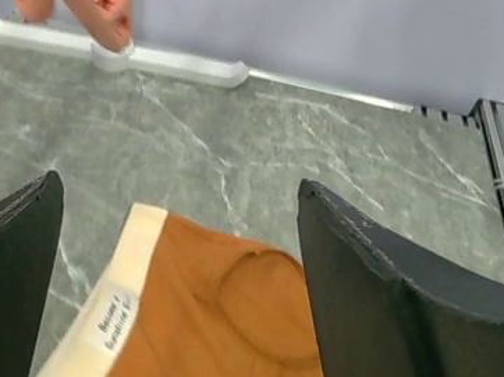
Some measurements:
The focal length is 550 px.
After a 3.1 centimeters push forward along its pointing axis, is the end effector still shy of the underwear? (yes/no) Yes.
